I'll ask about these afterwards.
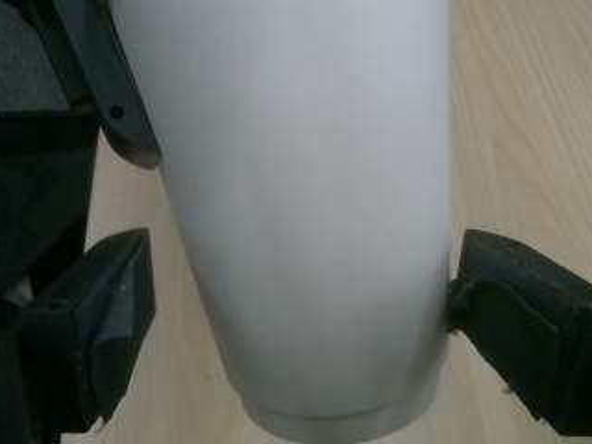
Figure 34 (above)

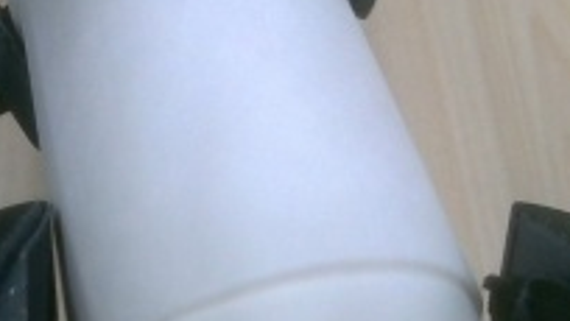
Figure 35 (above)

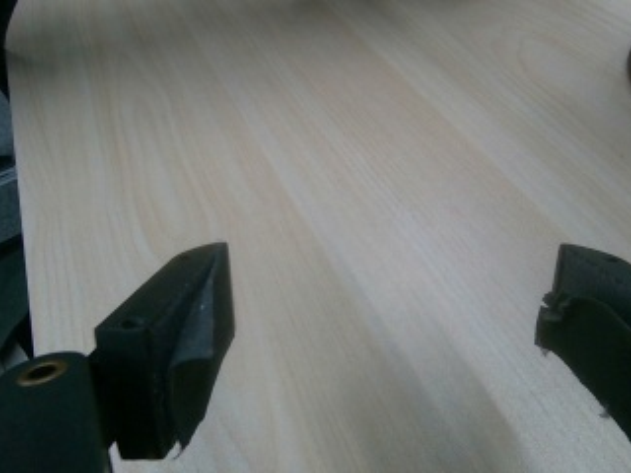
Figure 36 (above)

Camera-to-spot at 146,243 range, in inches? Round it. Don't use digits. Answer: seven inches
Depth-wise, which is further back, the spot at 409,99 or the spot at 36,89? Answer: the spot at 36,89
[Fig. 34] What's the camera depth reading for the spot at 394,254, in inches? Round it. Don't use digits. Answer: three inches
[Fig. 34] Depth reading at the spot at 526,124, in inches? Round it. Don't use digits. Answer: eleven inches
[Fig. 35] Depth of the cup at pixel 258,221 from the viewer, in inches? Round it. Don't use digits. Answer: three inches
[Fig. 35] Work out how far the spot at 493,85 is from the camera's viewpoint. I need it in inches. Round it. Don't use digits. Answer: ten inches
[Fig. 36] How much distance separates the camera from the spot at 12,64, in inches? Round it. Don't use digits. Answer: eleven inches
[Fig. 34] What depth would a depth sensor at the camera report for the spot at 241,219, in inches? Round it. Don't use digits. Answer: three inches
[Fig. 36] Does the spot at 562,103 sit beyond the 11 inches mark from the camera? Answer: nope
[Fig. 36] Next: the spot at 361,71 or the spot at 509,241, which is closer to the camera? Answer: the spot at 509,241
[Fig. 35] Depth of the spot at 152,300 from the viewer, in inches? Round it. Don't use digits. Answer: three inches
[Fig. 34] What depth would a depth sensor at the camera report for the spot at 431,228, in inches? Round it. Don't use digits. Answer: three inches
